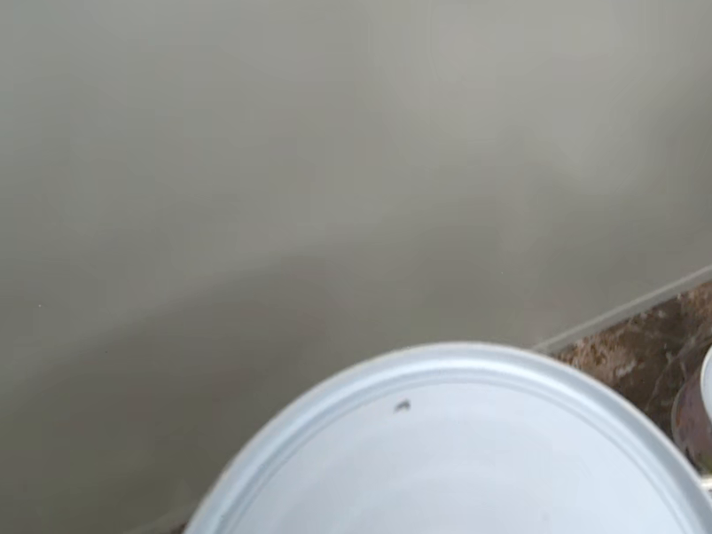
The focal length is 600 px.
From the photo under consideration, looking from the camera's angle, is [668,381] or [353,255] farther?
[668,381]

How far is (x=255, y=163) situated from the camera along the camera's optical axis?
179 millimetres

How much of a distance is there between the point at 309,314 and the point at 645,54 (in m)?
0.160

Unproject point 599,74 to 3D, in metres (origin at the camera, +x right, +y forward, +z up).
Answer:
(0.085, 0.192, 0.063)

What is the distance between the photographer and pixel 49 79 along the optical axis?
14.2 cm

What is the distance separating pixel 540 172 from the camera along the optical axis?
0.225 metres

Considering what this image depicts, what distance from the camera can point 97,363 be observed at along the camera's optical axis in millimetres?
232

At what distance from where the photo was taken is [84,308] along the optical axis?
0.207 metres

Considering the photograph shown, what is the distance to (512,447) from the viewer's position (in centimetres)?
7.8

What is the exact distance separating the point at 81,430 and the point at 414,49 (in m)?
0.196

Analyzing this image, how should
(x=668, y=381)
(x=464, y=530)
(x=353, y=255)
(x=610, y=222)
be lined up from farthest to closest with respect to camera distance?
(x=668, y=381) > (x=610, y=222) > (x=353, y=255) > (x=464, y=530)

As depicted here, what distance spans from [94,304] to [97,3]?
101mm

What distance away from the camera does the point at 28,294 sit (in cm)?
19.3

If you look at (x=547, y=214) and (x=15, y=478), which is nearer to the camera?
(x=547, y=214)

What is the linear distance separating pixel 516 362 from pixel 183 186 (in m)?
0.124

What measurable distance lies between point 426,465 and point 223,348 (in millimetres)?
182

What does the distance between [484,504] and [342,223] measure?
0.144 m

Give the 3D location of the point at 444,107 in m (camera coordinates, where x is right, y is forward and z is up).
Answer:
(0.029, 0.182, 0.047)

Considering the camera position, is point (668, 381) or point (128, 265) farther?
point (668, 381)

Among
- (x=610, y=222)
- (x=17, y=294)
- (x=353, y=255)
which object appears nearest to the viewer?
(x=17, y=294)

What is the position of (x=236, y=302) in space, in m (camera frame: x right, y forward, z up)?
(-0.041, 0.229, -0.011)

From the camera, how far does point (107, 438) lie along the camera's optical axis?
27.6cm

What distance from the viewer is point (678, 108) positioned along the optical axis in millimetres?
222
